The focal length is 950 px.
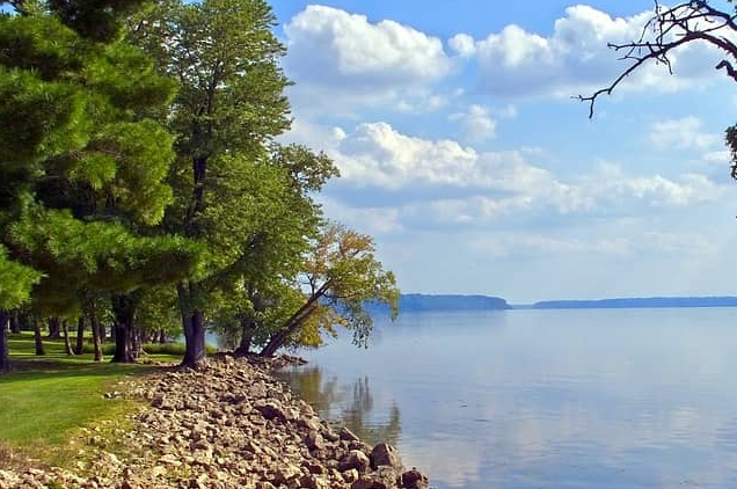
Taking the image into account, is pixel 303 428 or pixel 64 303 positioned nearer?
pixel 64 303

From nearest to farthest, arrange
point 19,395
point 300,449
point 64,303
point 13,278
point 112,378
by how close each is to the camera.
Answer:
point 13,278, point 64,303, point 300,449, point 19,395, point 112,378

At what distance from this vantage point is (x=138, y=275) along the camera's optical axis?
10.3 meters

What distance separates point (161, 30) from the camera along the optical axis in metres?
32.7

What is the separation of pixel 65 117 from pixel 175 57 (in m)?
25.3

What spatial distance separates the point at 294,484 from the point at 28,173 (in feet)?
20.3

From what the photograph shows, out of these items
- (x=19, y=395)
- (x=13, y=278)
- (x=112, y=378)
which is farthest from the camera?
(x=112, y=378)

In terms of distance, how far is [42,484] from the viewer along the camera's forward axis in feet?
35.0

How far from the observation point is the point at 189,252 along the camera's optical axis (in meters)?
10.6

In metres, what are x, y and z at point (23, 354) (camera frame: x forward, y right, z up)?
(44.82, -15.28, -4.87)

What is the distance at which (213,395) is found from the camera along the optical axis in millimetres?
26442

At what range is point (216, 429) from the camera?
19.1 m

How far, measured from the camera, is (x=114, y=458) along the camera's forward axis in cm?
1350

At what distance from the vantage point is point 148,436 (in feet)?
54.8

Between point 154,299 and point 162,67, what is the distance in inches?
291

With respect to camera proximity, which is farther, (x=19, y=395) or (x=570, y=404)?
(x=570, y=404)

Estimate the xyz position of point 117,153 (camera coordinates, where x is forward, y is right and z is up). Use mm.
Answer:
(10098, -2546, 940)

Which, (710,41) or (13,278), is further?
(13,278)

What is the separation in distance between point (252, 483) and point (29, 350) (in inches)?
1540

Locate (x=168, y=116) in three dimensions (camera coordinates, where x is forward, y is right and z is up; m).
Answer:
(30.96, -6.26, 4.07)

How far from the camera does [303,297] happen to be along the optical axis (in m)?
44.7

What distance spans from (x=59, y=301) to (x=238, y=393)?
1844 centimetres

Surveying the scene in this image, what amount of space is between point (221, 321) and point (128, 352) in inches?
240
